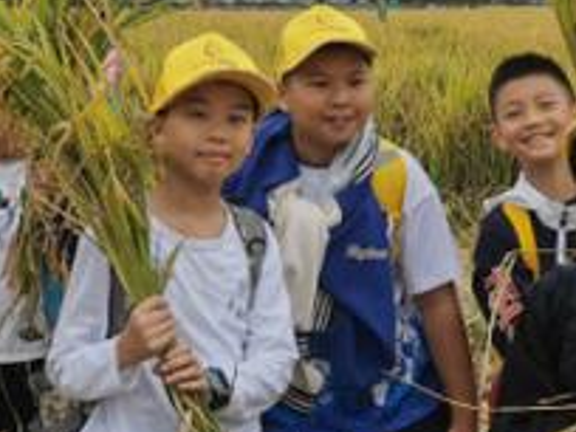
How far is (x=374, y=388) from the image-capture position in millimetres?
2335

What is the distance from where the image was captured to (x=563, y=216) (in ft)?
8.03

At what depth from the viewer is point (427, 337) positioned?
2465mm

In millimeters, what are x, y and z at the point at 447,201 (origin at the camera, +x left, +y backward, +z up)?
(-1058, -8020, 93)

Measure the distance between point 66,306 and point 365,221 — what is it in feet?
1.97

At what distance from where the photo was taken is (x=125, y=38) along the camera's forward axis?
249 cm

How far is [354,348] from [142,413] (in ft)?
1.56

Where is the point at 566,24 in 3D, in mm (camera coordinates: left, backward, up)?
(-605, -2642, 418)

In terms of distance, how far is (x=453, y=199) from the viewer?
8.00 meters

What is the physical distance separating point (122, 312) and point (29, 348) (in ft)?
3.07

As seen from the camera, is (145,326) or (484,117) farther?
(484,117)

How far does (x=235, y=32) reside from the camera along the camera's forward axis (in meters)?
16.0

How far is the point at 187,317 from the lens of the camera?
82.5 inches

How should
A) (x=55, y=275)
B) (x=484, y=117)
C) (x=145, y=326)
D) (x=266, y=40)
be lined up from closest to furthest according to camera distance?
1. (x=145, y=326)
2. (x=55, y=275)
3. (x=484, y=117)
4. (x=266, y=40)

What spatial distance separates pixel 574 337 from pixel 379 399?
659 millimetres

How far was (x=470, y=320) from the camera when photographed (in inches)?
221

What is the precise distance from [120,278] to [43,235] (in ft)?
0.89

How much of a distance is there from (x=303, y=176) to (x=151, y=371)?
1.76ft

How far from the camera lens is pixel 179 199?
2.16 m

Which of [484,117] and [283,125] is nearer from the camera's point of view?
[283,125]

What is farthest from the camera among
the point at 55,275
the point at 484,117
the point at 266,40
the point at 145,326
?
the point at 266,40

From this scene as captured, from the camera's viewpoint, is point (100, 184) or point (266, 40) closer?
point (100, 184)

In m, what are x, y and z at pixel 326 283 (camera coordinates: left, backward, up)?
(-0.07, -2.30, -0.13)
